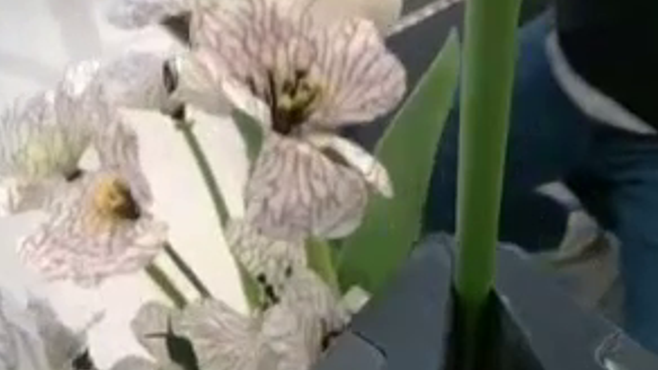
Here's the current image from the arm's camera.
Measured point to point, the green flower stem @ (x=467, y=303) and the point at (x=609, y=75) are 30.7 inches apart.
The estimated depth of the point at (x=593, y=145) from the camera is 34.2 inches.
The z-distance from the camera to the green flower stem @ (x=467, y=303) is 3.5 inches.
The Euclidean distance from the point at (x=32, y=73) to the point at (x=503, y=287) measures 23.0 inches.
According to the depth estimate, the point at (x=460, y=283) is 3.5 inches from the camera.
